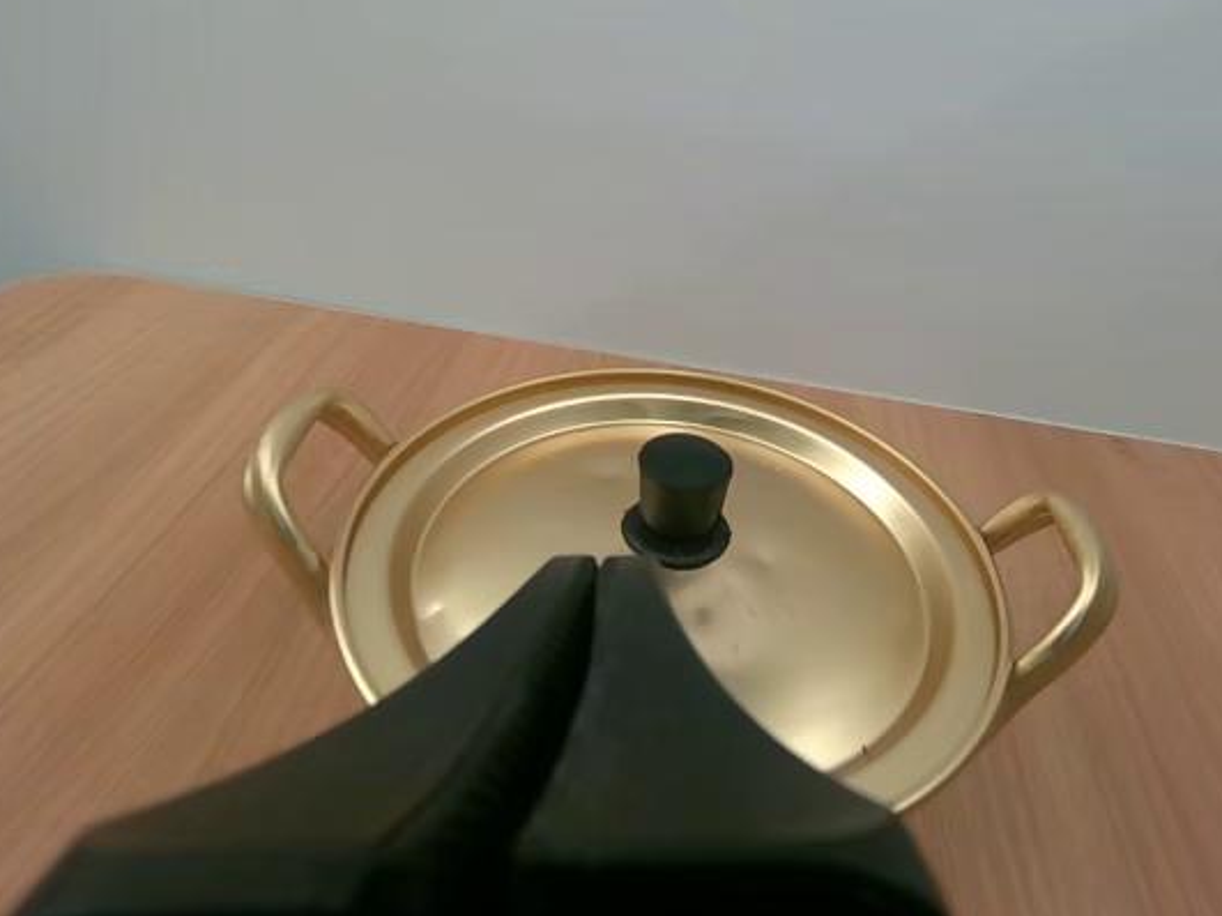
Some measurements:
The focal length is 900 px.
Sliding the lid seen at (838, 599) straight sideways out of the frame, which way is the shorter trip, left or right?
Right
Would the lid seen at (838, 599) be on the right or left hand side of a person facing the camera head-on?
Left
